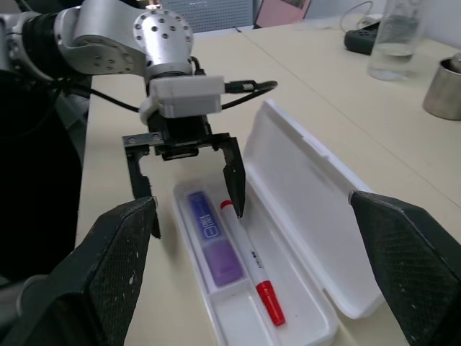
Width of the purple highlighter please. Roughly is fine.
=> 23 mm
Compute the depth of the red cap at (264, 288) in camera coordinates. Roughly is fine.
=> 234 mm
